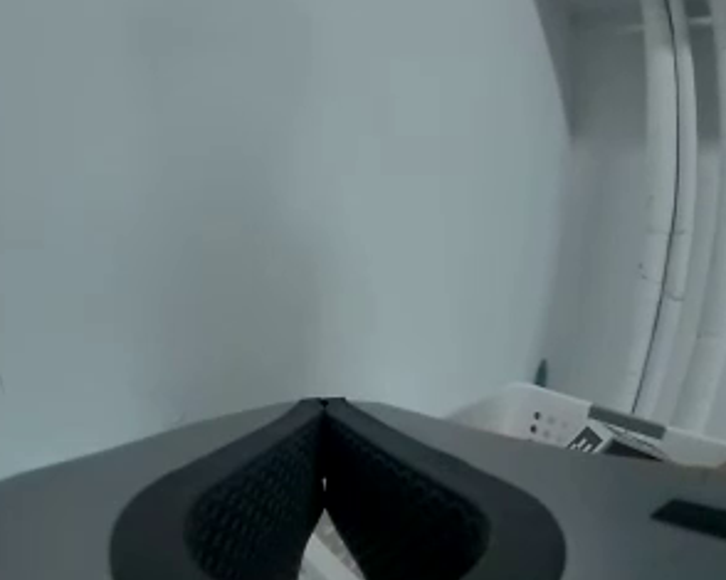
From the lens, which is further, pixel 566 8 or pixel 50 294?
pixel 566 8

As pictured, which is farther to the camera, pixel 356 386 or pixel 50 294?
pixel 356 386

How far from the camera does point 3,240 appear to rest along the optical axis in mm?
220

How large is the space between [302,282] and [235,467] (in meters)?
0.374

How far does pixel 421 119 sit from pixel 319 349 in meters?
0.369

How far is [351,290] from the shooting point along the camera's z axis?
50.5cm

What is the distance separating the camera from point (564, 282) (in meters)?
1.155

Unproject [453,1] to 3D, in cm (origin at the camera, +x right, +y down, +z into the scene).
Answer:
(17.3, -49.9, 53.0)

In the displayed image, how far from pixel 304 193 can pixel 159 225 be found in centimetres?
17.0

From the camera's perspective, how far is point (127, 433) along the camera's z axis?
1.093 ft

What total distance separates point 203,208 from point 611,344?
1.208 m

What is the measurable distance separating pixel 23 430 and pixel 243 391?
23.0 centimetres

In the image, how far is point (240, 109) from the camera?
13.18 inches

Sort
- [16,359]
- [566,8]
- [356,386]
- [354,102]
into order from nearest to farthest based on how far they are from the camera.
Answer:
[16,359] < [354,102] < [356,386] < [566,8]

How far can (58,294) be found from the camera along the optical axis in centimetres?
26.1

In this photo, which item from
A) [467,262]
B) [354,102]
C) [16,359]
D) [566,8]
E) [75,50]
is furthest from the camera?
[566,8]

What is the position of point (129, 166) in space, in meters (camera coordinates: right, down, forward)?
(-0.205, -0.103, 0.277)

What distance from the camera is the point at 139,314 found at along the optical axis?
0.317 meters

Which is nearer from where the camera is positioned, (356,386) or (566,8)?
(356,386)

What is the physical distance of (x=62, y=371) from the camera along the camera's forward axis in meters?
0.278

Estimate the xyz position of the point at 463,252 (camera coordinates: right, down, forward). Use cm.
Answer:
(18.7, -6.6, 68.9)

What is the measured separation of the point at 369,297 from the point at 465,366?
367mm

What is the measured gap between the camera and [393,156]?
1.658 feet
